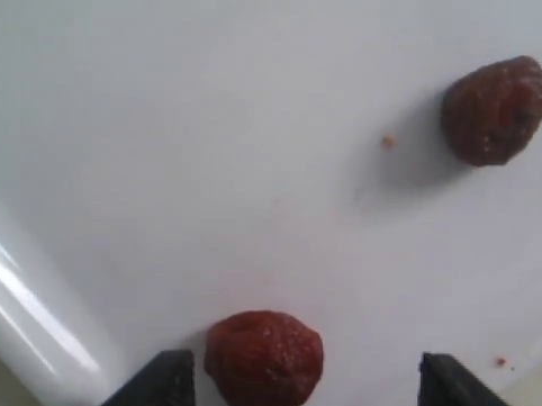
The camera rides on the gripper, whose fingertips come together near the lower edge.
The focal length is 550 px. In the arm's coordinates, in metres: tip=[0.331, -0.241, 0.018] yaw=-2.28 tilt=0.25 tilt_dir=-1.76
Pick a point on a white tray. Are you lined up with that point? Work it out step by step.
White tray: pixel (169, 168)
Where the gripper would land: (304, 371)
Gap right in the image: about -0.028 m
Gap up in the image: about 0.045 m
Image right, in the arm's axes = (cos(yaw), sin(yaw)) = (cos(-2.28), sin(-2.28)) = (-0.651, -0.759)
Image up, in the arm's axes = (-sin(yaw), cos(yaw)) = (0.759, -0.651)
Move = gap right * image right + gap up * image up = -0.028 * (-0.651, -0.759) + 0.045 * (0.759, -0.651) = (0.052, -0.008) m
Target = tip + move = (0.331, -0.241) + (0.052, -0.008) = (0.383, -0.249) m
Distance to move = sqrt(0.052^2 + (-0.008)^2) = 0.053 m
Lined up (within 0.02 m)? 0.053 >= 0.02, so no
